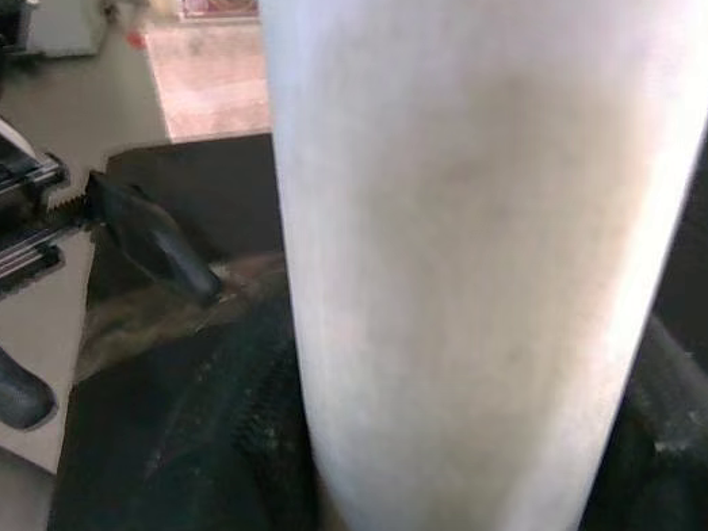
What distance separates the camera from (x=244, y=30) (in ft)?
2.463

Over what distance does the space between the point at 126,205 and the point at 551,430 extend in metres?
0.189

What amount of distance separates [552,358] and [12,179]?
195mm

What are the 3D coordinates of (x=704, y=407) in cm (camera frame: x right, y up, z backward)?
(3.8, -1.5, -5.8)

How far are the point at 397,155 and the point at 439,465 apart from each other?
1.22 inches

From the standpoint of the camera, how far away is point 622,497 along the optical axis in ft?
0.205

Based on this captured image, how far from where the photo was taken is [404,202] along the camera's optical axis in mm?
51

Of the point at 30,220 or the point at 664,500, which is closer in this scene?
the point at 664,500

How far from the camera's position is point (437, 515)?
0.058 m

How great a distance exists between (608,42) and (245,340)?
0.051 meters

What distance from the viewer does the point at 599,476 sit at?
0.065m

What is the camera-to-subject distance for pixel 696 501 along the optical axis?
2.16 inches

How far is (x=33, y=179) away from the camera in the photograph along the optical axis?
19.1cm

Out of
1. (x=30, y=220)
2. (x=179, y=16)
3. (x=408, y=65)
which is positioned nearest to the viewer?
(x=408, y=65)

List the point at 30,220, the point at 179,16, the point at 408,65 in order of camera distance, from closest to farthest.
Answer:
the point at 408,65 < the point at 30,220 < the point at 179,16

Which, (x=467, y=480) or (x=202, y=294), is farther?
(x=202, y=294)

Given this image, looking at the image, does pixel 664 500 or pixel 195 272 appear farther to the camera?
pixel 195 272

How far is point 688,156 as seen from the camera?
0.173 feet

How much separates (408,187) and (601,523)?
4.8 centimetres

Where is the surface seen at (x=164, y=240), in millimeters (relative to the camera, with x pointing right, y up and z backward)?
(-70, 9, -206)

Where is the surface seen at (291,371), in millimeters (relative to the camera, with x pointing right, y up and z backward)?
(-7, -12, -65)

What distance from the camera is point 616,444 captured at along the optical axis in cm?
6.1
